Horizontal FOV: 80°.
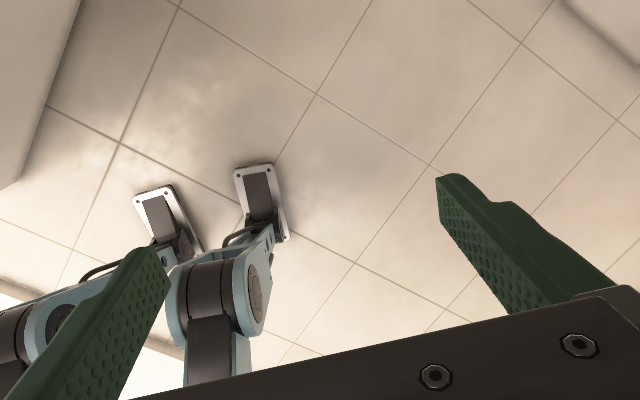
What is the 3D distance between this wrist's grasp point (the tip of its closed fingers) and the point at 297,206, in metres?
0.74

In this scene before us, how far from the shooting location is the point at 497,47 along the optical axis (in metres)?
0.78

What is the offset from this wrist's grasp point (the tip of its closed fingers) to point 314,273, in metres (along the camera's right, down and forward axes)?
(-0.005, 0.172, 0.818)

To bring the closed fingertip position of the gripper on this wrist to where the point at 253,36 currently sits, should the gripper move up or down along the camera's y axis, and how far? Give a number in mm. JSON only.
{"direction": "up", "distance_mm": 327}

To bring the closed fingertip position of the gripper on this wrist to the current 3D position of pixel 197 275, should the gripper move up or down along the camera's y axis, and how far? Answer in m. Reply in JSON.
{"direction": "down", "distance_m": 0.069}

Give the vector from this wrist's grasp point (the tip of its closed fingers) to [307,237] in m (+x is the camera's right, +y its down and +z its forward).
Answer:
(-0.021, 0.077, 0.775)

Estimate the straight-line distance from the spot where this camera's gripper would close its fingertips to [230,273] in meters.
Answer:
0.28

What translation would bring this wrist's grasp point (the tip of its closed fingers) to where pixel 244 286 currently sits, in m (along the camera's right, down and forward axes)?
(-0.070, 0.078, 0.251)

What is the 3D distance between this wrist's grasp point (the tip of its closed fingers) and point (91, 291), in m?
0.47

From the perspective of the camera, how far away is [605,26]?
737 mm

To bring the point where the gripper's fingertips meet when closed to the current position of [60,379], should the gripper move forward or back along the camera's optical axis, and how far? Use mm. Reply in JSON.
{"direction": "back", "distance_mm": 59}

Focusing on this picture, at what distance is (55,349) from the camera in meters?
0.10

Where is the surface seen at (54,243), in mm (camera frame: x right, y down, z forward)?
(-615, 101, 892)

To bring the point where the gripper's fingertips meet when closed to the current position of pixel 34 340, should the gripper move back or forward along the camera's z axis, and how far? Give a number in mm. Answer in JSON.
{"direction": "forward", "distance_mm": 254}

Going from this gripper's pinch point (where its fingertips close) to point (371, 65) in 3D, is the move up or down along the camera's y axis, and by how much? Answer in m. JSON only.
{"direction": "up", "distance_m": 0.283}

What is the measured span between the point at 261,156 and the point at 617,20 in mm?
714

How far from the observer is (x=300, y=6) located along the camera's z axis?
72.4 cm

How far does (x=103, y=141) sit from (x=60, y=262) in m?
0.34

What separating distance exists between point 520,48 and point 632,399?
883 mm

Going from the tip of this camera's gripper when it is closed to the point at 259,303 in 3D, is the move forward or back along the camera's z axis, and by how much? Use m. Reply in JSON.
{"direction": "forward", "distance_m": 0.297}
